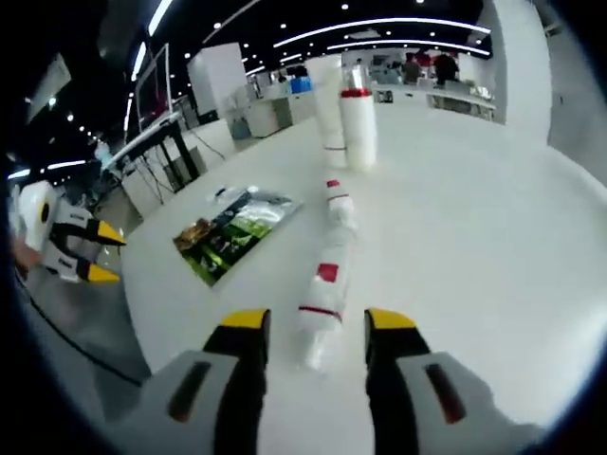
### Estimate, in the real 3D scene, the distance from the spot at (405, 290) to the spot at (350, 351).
~6.5 cm

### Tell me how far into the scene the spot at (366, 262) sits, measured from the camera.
~16.9 cm

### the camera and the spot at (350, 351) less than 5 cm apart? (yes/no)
no

